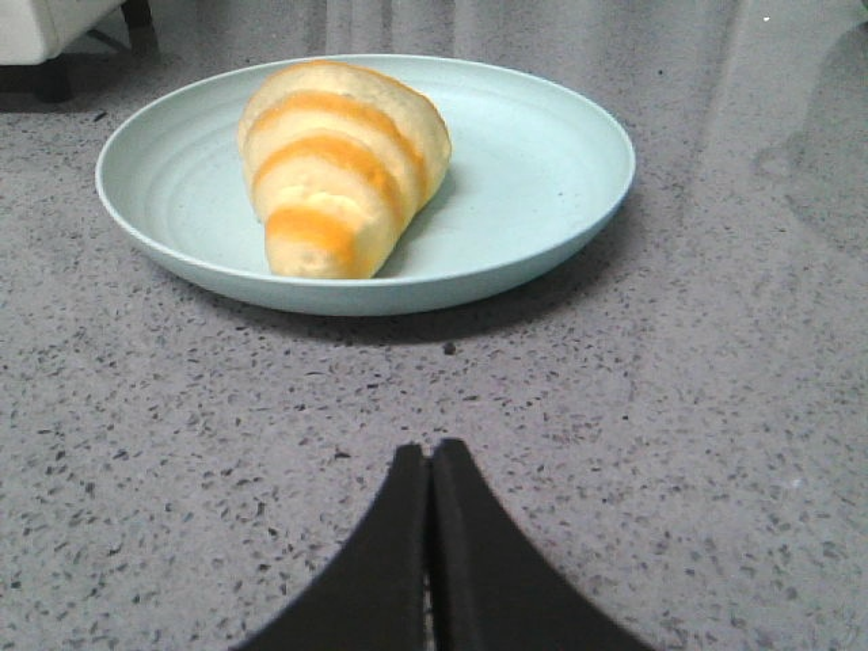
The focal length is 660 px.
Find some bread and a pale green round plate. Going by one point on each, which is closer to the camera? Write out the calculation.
Bread: pixel (345, 149), depth: about 21.8 cm
Pale green round plate: pixel (544, 162), depth: about 29.5 cm
Depths: 21.8 < 29.5
Closer: bread
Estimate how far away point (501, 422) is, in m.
0.180
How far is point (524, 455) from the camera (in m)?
0.171
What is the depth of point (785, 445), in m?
0.175
